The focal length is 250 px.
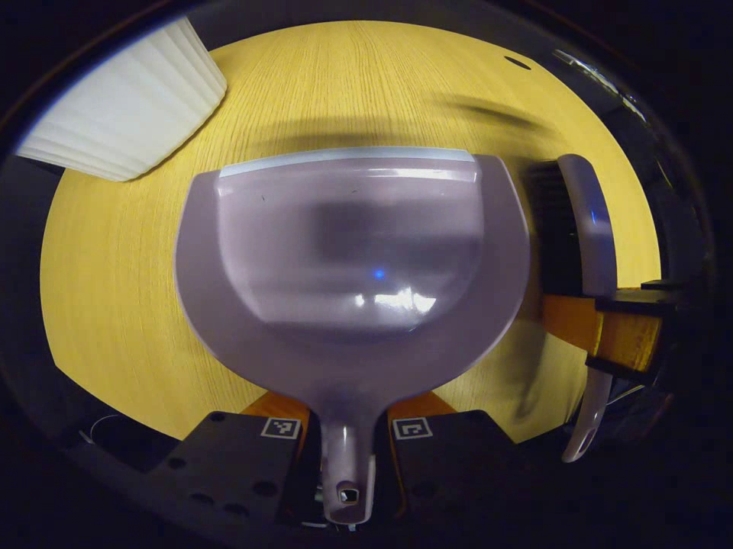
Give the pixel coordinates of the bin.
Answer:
[126,107]

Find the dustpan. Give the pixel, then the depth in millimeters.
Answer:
(351,259), 162 millimeters

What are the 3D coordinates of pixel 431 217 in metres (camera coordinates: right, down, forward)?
(0.047, -0.045, 0.165)

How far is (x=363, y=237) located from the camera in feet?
0.532

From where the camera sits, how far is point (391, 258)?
16.4 centimetres

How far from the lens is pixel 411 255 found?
164mm

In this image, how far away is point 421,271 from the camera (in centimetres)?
16.4

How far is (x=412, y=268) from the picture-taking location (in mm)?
164

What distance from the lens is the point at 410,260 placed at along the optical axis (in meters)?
0.164

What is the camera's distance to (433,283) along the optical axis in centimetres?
16.3

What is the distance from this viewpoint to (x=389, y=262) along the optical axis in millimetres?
164

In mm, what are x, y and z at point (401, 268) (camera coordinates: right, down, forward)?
(24, -4, 164)
